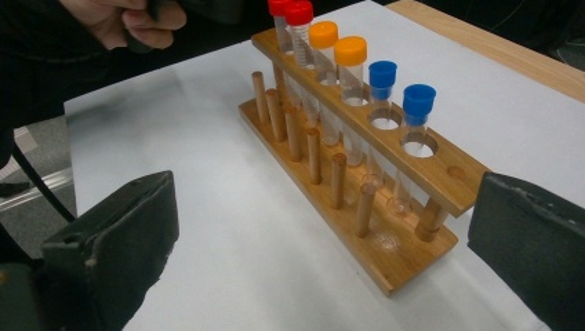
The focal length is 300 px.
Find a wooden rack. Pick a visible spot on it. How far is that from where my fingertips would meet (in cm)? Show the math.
Where the fingertips would meet: at (315, 182), depth ≈ 11.2 cm
Wooden rack: at (395, 243), depth ≈ 21.8 cm
Forward = object depth - fingertip depth = 21.8 - 11.2 = 10.6 cm
Right of the fingertips ≈ 6.6 cm
Down from the fingertips ≈ 5.0 cm
Distance = sqrt(forward^2 + right^2 + down^2) = sqrt(10.6^2 + 6.6^2 + 5.0^2) = 13.5 cm
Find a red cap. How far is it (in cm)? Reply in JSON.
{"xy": [295, 17], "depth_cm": 21.6}
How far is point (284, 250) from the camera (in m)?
0.236
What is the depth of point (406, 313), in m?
0.201
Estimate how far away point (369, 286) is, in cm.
21.4
